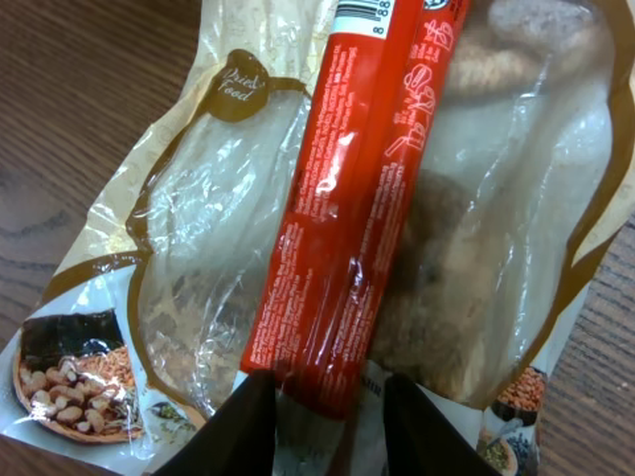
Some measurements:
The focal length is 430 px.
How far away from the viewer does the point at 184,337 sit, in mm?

around 112 millimeters

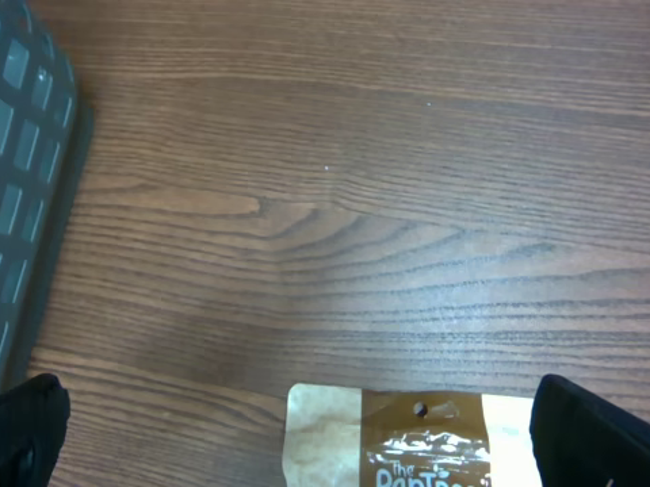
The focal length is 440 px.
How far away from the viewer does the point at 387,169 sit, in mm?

around 292 millimeters

